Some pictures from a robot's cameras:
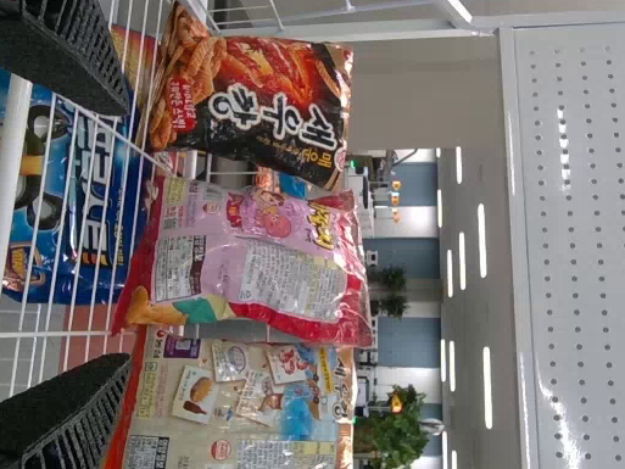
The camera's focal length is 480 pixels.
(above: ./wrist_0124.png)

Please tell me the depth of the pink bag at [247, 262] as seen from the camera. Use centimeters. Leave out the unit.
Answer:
40.3
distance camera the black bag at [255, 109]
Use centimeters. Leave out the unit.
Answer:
45.8
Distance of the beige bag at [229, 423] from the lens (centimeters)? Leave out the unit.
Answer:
37.8
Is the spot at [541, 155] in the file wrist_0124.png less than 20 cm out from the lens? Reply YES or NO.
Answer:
NO
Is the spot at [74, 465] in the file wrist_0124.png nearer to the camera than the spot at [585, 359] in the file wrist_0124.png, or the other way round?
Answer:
spot at [74, 465] in the file wrist_0124.png
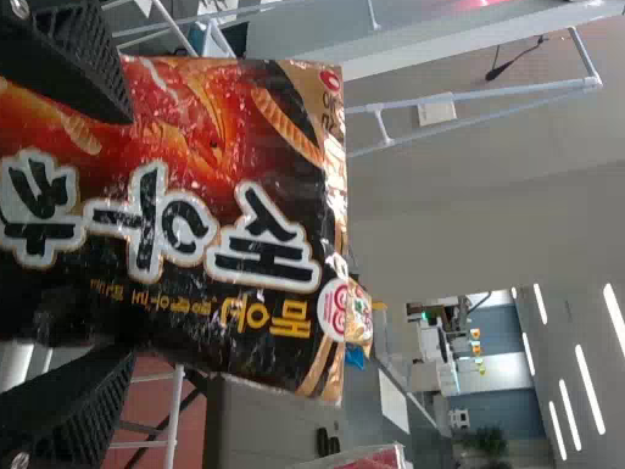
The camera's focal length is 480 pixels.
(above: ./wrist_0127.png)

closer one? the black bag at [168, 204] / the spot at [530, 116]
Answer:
black bag at [168, 204]
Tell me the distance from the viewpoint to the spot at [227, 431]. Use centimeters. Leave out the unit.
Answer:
77.4
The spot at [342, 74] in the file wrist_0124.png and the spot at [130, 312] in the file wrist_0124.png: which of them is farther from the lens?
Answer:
spot at [342, 74] in the file wrist_0124.png
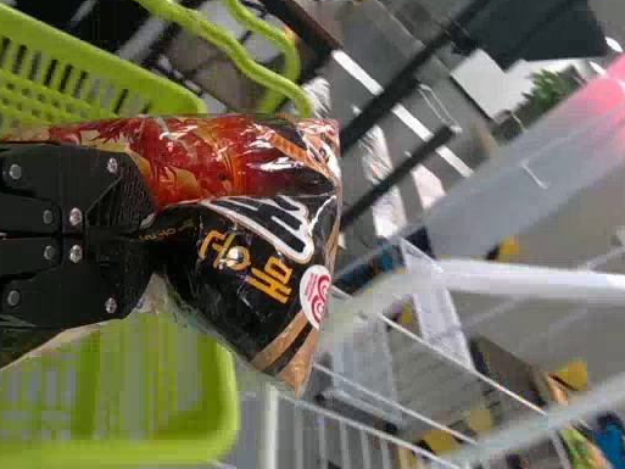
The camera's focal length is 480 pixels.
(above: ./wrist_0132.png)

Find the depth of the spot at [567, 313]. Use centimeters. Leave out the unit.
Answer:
150.7
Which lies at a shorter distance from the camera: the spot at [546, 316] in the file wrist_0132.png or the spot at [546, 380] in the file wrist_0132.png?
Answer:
spot at [546, 380] in the file wrist_0132.png
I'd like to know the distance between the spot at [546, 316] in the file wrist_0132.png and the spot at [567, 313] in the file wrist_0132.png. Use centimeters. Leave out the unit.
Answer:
6.2
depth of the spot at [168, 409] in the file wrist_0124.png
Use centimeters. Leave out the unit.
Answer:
37.5
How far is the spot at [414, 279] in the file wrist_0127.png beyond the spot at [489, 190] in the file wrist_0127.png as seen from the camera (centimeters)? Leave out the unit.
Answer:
40.1
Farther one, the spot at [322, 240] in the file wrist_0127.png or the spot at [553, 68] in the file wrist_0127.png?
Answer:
spot at [553, 68] in the file wrist_0127.png
